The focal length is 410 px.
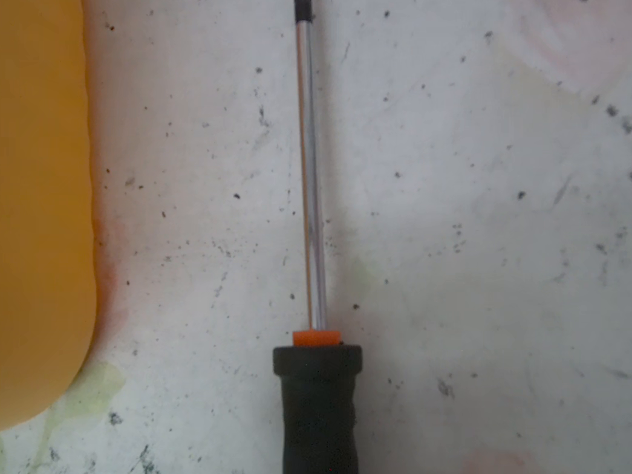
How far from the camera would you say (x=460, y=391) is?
110mm

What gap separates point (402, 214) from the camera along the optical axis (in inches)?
4.80

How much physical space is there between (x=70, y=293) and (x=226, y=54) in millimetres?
88

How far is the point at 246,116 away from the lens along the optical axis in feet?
0.46

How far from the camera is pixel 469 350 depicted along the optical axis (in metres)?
0.11

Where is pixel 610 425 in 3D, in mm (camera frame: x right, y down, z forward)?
(77, 46, 100)

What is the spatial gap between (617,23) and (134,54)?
151 mm

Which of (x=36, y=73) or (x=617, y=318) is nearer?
(x=617, y=318)

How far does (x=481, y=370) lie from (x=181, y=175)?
11.1 cm

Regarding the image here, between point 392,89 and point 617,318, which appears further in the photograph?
point 392,89

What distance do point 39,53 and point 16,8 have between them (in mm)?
11

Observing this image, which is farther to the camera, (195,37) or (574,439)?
(195,37)

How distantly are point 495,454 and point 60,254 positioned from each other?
0.14m

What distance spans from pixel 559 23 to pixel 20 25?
151 mm

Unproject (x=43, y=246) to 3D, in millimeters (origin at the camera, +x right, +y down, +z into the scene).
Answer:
(-77, 3, 117)

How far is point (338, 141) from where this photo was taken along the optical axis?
130mm

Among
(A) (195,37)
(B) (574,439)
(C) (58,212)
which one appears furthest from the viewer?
(A) (195,37)

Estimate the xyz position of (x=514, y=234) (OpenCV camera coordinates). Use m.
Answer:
(0.055, 0.000, 0.113)

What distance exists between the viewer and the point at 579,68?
11.6 centimetres

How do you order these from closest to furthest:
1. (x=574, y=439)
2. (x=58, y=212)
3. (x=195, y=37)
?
(x=574, y=439) → (x=58, y=212) → (x=195, y=37)

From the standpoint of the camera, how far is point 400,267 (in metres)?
0.12

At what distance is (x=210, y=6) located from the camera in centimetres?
14.8

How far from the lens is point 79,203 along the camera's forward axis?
0.14 metres
